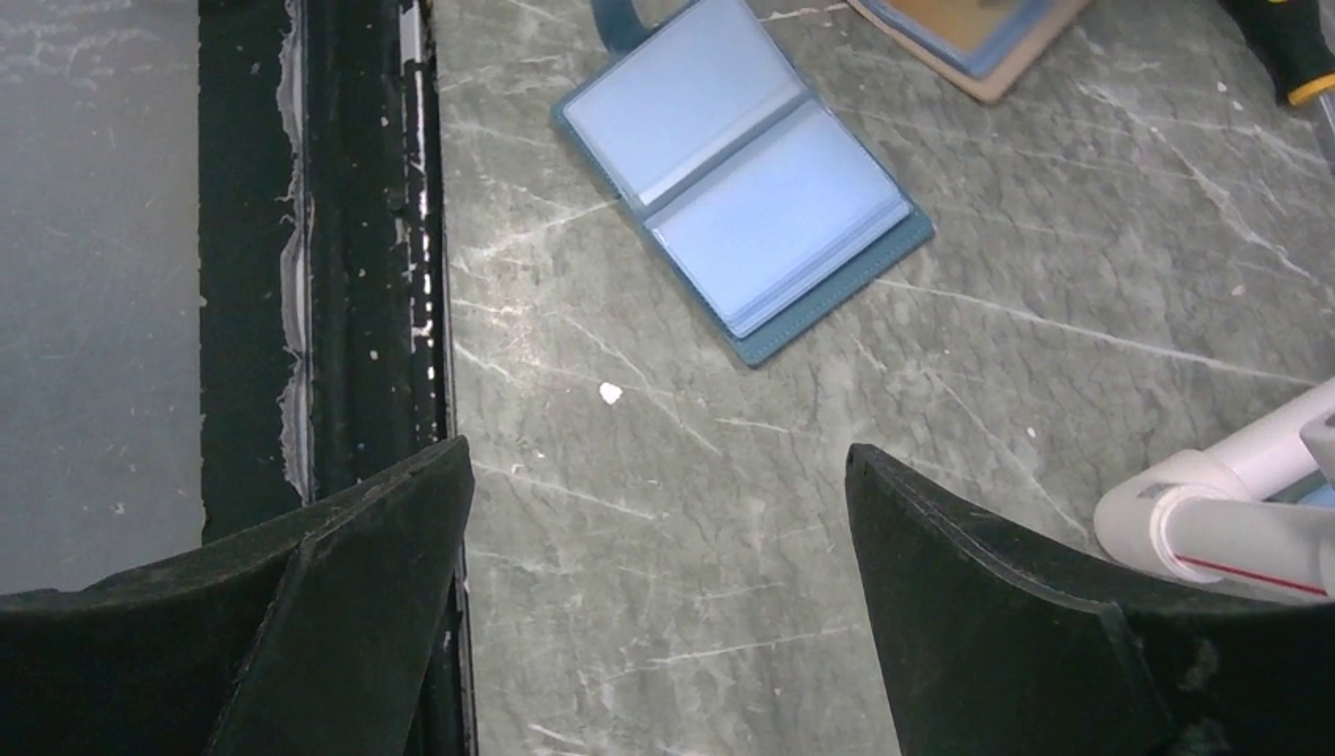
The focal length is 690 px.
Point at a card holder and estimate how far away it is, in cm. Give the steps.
Position in the image: (758, 192)
Endpoints: (634, 220), (807, 82)
Size in the image = sqrt((807 - 634)^2 + (220 - 82)^2) = 221 px
Actual size: about 10.1 cm
Depth = focal length * actual size / size in the image = 690 * 10.1 / 221 = 31.5 cm
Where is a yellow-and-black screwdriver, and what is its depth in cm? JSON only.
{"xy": [1299, 70], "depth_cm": 28.4}
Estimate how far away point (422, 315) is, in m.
0.322
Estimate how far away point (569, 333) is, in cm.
31.4
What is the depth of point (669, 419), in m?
0.304
